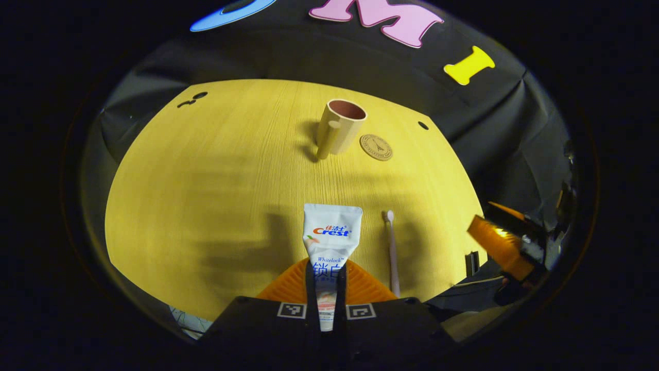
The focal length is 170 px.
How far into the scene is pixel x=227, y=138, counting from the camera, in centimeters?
27.9 centimeters
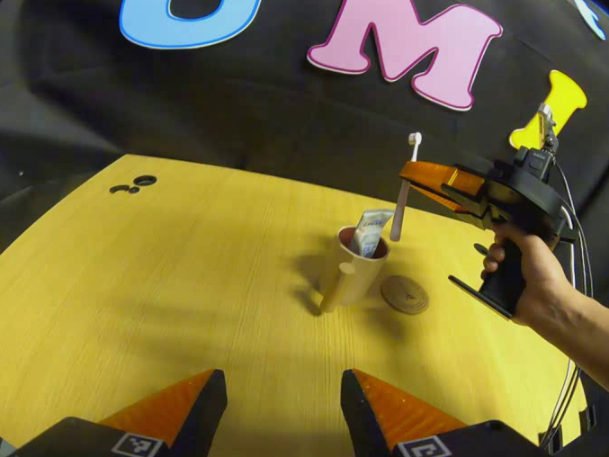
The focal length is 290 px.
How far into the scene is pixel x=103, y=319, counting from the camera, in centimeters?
28.1 centimeters
